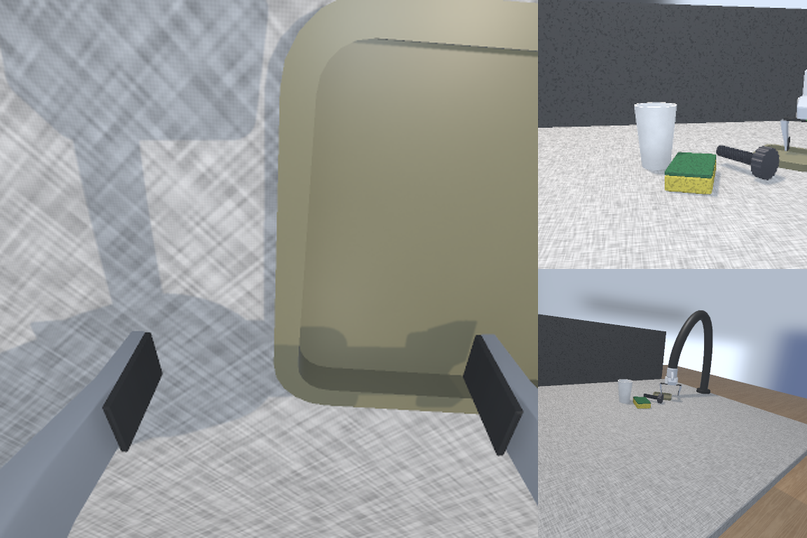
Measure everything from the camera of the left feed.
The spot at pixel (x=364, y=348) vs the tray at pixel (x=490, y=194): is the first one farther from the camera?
yes
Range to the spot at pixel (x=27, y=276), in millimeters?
around 117 mm
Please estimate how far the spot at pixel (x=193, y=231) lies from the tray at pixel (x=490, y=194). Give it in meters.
around 0.077 m
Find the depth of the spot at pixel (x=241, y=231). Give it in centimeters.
around 10.1 cm
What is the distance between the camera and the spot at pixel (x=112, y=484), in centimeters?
around 17.6 cm
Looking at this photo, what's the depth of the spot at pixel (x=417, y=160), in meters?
around 0.082 m
